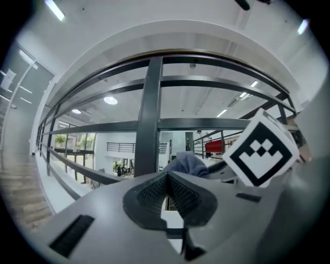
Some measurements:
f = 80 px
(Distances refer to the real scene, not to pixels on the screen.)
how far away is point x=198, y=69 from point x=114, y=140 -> around 868 cm
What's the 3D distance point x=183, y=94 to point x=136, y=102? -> around 316 cm
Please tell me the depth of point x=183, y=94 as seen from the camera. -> around 444 cm
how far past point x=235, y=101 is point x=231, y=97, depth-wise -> around 53 cm
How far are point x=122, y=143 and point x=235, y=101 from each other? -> around 906 cm
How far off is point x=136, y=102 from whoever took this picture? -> around 497 cm
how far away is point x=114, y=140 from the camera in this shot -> around 699 cm
